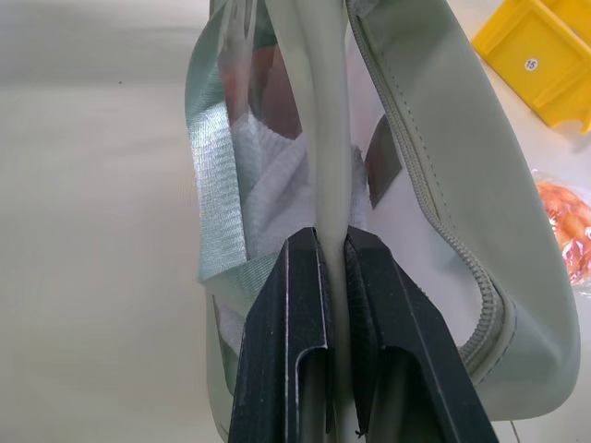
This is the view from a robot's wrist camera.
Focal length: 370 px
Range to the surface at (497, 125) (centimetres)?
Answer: approx. 10.3 centimetres
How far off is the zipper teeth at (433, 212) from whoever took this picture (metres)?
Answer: approx. 0.100 metres
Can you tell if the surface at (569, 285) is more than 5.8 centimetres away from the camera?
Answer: yes
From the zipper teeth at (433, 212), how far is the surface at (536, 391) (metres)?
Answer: approx. 0.048 metres
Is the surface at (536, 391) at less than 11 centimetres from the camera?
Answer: yes
